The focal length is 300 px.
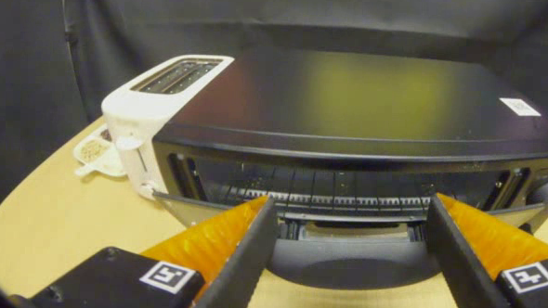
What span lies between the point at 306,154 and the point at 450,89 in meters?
0.167

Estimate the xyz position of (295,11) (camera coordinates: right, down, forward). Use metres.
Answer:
(0.032, -0.322, 0.533)

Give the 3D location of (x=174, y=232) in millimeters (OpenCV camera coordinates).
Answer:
(-128, 116, 345)

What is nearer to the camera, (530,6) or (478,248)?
(478,248)

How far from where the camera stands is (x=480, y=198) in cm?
20.2

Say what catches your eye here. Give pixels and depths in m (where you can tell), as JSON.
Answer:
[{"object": "tan table", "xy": [50, 223]}, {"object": "black toaster oven", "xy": [365, 107], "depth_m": 0.209}, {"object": "wire rack", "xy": [347, 198]}, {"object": "white slot toaster", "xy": [152, 111], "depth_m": 0.281}]

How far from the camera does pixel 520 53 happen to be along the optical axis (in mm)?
457

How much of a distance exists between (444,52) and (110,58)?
826 millimetres

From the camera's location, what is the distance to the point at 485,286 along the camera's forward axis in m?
0.066

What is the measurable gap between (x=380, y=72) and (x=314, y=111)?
0.119 m

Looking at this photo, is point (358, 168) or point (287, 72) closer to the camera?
point (358, 168)

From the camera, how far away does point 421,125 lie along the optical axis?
18.1 cm

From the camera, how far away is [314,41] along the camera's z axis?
1.833ft

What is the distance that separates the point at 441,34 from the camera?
48.7 centimetres

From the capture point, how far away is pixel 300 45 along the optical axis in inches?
22.44

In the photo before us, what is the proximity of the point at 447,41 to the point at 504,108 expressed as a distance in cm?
40.7

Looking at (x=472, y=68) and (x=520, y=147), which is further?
(x=472, y=68)

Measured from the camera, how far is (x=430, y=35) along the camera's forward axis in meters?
0.494
